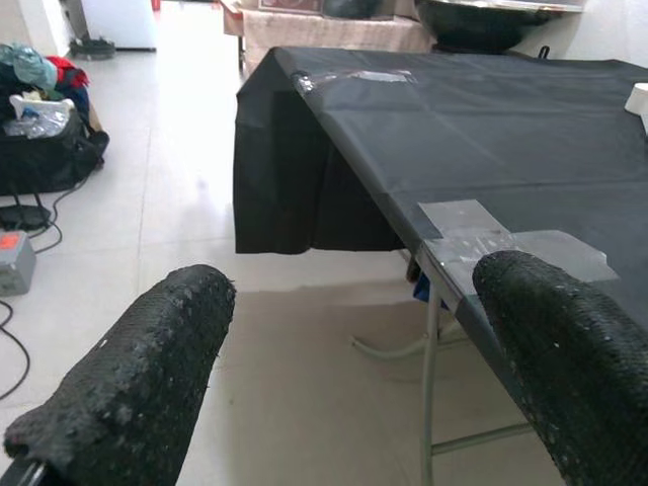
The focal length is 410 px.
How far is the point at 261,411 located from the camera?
0.906m

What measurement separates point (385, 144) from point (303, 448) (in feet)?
2.271

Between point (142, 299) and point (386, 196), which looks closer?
point (142, 299)

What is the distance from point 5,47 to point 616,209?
2.158 meters

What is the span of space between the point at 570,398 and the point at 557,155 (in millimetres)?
438

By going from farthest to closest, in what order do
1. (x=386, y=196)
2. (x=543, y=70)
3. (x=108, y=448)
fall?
(x=543, y=70), (x=386, y=196), (x=108, y=448)

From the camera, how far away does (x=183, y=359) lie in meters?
0.073

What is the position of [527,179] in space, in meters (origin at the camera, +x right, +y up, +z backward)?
(0.184, 0.062, -0.383)

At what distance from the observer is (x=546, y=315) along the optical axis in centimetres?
7.6

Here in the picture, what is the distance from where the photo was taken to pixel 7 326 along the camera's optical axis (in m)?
1.026

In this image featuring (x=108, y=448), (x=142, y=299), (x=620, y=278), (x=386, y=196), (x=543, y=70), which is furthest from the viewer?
(x=543, y=70)

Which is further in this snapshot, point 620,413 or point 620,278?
point 620,278

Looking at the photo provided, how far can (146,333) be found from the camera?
0.066 m

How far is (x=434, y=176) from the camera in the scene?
0.371 metres

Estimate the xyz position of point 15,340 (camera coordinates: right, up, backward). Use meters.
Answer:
(-0.764, -0.231, -0.994)

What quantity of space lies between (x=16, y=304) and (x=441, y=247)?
1.227 metres

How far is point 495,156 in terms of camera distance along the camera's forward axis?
0.419 meters

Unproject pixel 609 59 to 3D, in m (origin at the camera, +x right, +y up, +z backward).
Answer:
(0.694, 0.465, -1.020)

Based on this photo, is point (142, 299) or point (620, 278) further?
point (620, 278)

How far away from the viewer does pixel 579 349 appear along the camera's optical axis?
68 millimetres

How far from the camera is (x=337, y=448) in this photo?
2.833 feet

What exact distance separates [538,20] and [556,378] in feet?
3.964

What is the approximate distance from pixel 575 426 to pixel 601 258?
0.882 ft
